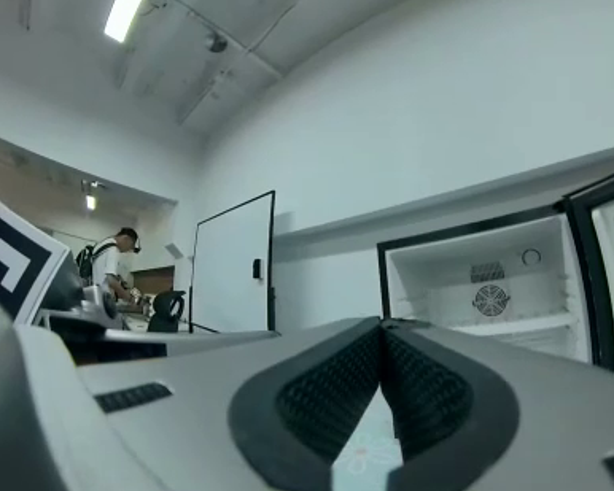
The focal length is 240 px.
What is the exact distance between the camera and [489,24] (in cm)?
70.5

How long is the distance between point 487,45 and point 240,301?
6.914 feet

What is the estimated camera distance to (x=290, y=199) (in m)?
1.67

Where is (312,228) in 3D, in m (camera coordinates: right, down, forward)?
(0.032, -0.106, 1.501)

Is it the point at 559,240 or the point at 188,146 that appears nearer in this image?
the point at 559,240

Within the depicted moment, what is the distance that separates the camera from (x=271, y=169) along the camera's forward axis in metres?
1.92

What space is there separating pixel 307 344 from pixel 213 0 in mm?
2717

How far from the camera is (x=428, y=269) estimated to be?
640 millimetres

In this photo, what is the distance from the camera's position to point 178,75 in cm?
251.0

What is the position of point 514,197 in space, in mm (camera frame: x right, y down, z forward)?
(870, -176, 754)

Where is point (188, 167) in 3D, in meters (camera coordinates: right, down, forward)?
(-1.719, -1.029, 3.305)

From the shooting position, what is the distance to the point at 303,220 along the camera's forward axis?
153.7 centimetres

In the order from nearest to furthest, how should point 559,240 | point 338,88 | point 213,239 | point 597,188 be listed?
point 597,188 → point 559,240 → point 338,88 → point 213,239

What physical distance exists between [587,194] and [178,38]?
10.804 feet

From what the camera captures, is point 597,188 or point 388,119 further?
point 388,119

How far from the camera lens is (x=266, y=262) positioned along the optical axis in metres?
1.45

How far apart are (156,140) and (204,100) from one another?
2.969 feet

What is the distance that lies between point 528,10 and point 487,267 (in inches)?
58.03

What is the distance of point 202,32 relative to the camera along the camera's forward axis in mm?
1903

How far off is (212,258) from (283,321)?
79.1 centimetres

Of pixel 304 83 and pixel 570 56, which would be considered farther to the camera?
pixel 304 83

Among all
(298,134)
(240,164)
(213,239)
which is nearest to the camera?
(298,134)

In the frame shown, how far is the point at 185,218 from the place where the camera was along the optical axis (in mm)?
3179
